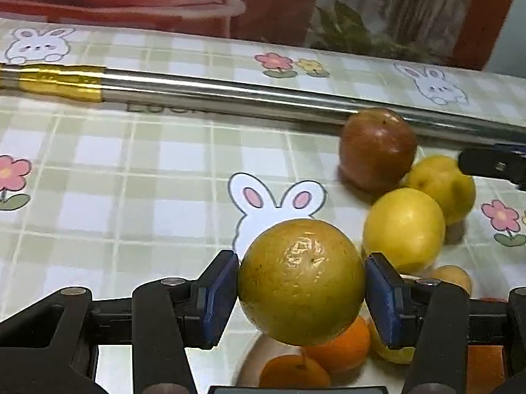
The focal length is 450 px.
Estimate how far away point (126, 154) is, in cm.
32.5
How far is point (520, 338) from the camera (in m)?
0.072
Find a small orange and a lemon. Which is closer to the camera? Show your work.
Small orange: at (342, 353), depth ≈ 21.6 cm
Lemon: at (406, 225), depth ≈ 27.6 cm
Comparison: 21.6 < 27.6
Closer: small orange
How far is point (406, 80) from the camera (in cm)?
52.6
